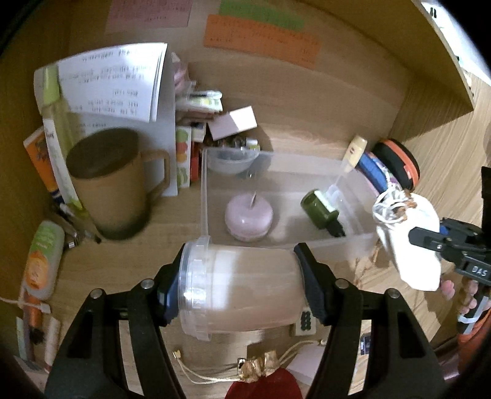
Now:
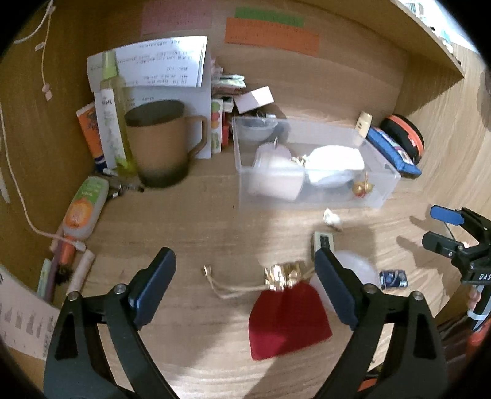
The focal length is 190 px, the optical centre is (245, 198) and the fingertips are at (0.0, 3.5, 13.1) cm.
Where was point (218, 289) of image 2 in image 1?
[189, 375]
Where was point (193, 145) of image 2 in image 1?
[154, 185]
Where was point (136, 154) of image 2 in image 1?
[86, 206]
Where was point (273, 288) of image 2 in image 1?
[247, 381]
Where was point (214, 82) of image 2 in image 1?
[181, 103]
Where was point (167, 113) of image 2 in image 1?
[115, 158]
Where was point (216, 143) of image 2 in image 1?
[183, 178]
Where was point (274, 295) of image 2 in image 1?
[248, 384]
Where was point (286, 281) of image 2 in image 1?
[261, 371]
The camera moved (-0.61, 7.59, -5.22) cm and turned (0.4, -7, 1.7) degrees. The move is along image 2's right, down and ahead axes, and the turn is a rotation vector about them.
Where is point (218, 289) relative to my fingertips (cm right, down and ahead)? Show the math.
Match in image 1: (189, 375)
Lens distortion: too large to triangulate
Depth by eye ≈ 17.6 cm
Right of the camera ≈ -2.8 cm
Down from the camera ≈ 9.2 cm
Offset = (right, down, depth) − fingertips = (-2.8, 9.2, 17.6) − (0.0, 3.5, 13.1) = (-2.8, 5.7, 4.5) cm
If I closed now, would that point be between the fingertips? no
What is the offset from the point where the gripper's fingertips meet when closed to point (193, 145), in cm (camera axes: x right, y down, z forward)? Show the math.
Match in image 1: (154, 185)
Lens distortion: small
Corrected for the turn = (154, 185) rotated by (-0.4, 7, -1.7) degrees = (181, 189)
Shift in y = 189 − 145 = 44 px
Pixels from centre = 189 − 198 = -9 px
Depth = (focal length × move down − pixels from centre × move ahead) ÷ shift = (190 × 7.59 − (-9) × (-5.22)) ÷ 44 = (1442.1 − 46.98) ÷ 44 = 1395.12 ÷ 44 = 31.7 cm
Right of the camera ≈ -9.2 cm
Down from the camera ≈ -9.3 cm
Offset = (right, down, depth) − fingertips = (-9.2, -9.3, 31.7) − (0.0, 3.5, 13.1) = (-9.2, -12.8, 18.6) cm
If I closed now, would that point be between the fingertips? no
